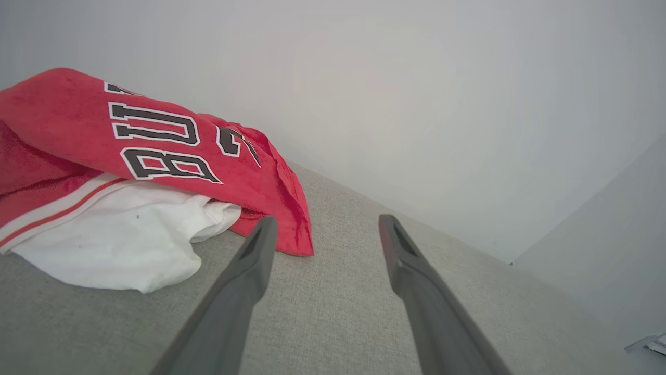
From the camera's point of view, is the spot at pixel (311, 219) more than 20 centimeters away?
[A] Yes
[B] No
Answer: [A]
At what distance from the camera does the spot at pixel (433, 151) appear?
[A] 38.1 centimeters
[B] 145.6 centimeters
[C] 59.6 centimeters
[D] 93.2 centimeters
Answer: [C]
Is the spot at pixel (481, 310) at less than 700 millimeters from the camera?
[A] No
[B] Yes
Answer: [B]
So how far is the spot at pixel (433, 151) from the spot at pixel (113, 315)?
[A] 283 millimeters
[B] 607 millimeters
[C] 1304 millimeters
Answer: [B]
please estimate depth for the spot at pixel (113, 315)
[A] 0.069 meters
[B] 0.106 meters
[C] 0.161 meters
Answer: [C]
